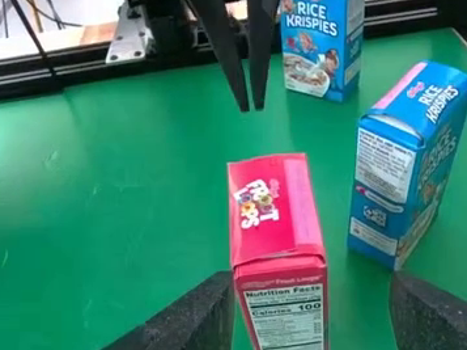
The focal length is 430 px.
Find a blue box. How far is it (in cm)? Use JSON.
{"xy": [321, 5], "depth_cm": 38.7}
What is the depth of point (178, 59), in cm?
52.6
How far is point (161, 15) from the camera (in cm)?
49.6
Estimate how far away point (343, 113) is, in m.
0.441
